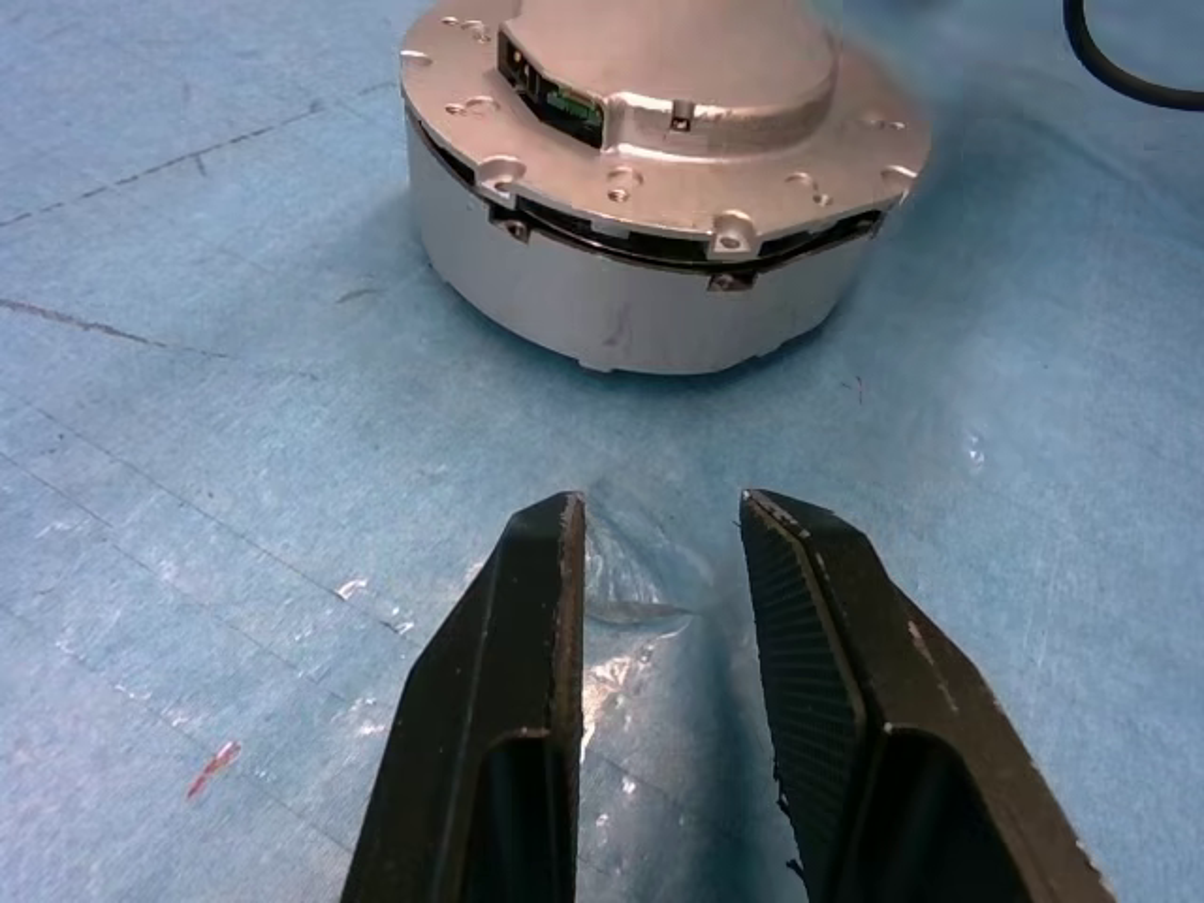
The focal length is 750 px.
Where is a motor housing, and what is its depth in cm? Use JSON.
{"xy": [638, 283], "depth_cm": 11.6}
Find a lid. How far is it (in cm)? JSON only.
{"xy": [659, 95], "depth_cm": 11.3}
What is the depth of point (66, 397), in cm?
12.1
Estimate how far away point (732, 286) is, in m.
0.120
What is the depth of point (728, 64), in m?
0.121
